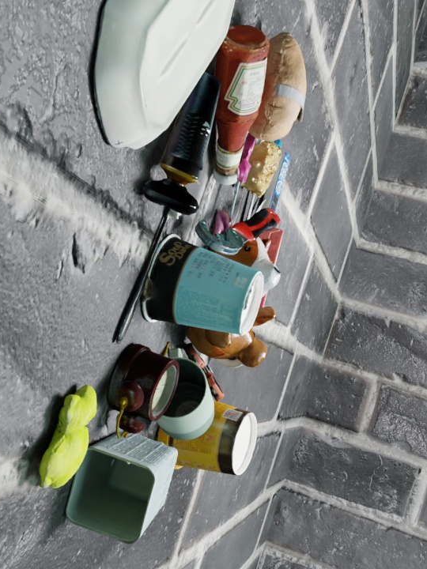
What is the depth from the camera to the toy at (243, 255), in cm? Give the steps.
Edges: (262, 209), (248, 367)
Actual size across the line of sight ≈ 22.3 cm
Size in pixels = √((262 - 248)² + (367 - 209)²) = 159 px
Focal length ≈ 730 px
Distance from the camera = focal length · actual size / size in pixels = 730 · 22.3 / 159 = 102.4 cm
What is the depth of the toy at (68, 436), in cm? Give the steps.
Edges: (90, 385), (51, 488)
Actual size across the line of sight ≈ 10.9 cm
Size in pixels = √((90 - 51)² + (488 - 385)²) = 110 px
Distance from the camera = focal length · actual size / size in pixels = 730 · 10.9 / 110 = 72.3 cm
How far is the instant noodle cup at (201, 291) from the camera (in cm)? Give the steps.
Edges: (149, 272), (260, 308)
Actual size across the line of sight ≈ 13.9 cm
Size in pixels = √((260 - 149)² + (308 - 272)²) = 117 px
Distance from the camera = focal length · actual size / size in pixels = 730 · 13.9 / 117 = 86.7 cm
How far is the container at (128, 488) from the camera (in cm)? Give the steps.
Edges: (139, 434), (101, 534)
Actual size across the line of sight ≈ 12.4 cm
Size in pixels = √((139 - 101)² + (534 - 434)²) = 107 px
Distance from the camera = focal length · actual size / size in pixels = 730 · 12.4 / 107 = 84.6 cm
